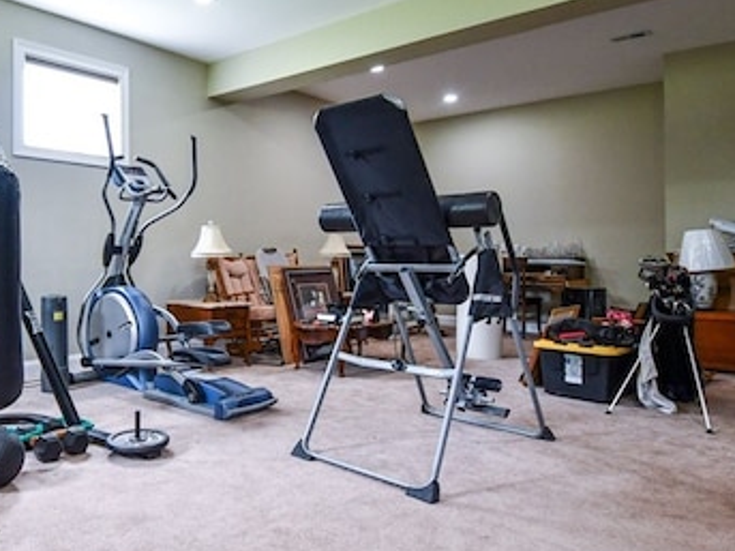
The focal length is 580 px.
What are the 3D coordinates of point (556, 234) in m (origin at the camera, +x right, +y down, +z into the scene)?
(2.37, -0.57, 8.42)

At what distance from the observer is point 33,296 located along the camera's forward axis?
4.29m

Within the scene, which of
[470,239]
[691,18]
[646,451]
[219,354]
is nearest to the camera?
[646,451]

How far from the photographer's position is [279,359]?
5.53 metres

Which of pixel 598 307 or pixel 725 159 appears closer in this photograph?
pixel 725 159

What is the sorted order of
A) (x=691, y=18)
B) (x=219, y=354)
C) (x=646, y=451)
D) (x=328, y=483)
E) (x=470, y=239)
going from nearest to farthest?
(x=328, y=483), (x=646, y=451), (x=219, y=354), (x=691, y=18), (x=470, y=239)

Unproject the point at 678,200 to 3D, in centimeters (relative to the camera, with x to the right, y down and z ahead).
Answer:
(302, -79, 669)

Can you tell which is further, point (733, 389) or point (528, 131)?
point (528, 131)

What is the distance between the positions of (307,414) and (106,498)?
155 cm

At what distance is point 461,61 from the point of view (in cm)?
636

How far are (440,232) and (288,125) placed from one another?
5089mm

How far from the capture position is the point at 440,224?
2.54 m

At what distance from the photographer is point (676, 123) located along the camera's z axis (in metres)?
6.69

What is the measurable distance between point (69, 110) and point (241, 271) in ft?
7.47

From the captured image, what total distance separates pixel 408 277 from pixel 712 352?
162 inches

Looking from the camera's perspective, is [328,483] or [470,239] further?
[470,239]

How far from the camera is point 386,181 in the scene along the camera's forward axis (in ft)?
8.26

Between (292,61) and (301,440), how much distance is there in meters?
3.84

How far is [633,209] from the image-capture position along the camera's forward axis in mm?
7960

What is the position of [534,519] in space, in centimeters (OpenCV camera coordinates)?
(55, 86, 227)

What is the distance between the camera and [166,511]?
208 centimetres

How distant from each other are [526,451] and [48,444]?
226 cm

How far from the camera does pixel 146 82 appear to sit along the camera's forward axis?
17.1ft
